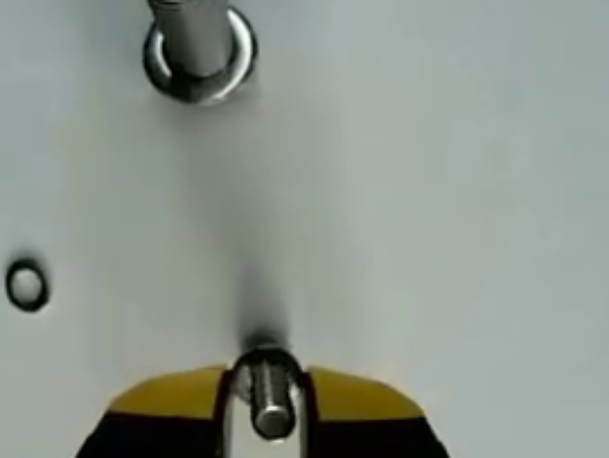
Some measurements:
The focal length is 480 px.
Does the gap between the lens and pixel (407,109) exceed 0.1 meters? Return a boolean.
True

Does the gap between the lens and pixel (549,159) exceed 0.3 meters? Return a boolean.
False

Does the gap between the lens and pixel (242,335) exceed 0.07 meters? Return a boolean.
True

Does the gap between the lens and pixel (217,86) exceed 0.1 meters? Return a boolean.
True

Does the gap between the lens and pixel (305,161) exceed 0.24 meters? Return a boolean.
False

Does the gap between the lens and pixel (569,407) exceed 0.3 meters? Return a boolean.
False

